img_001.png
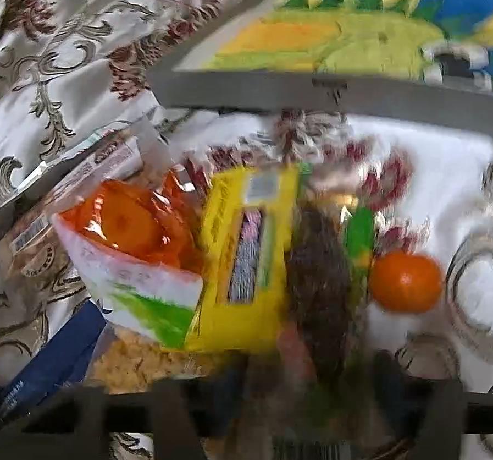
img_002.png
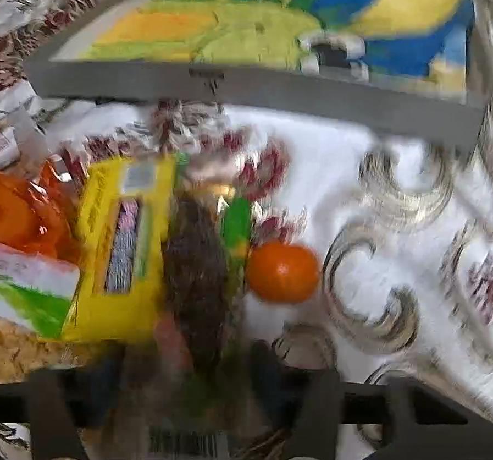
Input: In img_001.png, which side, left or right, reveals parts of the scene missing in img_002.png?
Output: left
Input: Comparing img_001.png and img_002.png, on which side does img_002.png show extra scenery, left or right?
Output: right
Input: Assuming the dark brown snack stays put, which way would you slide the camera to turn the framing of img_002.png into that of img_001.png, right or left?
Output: left
